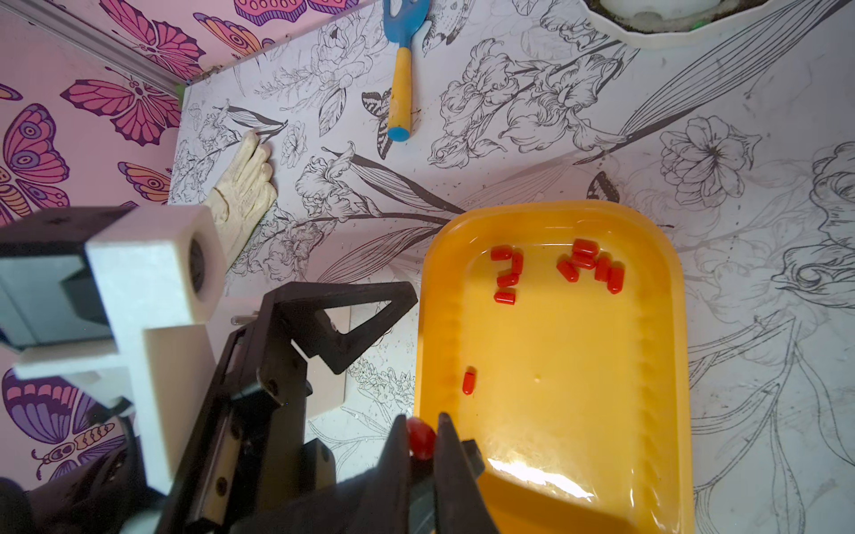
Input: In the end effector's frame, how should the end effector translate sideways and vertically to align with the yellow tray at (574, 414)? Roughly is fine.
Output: right 0.12 m; down 0.12 m
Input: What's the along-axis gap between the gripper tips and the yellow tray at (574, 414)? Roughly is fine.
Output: 0.10 m
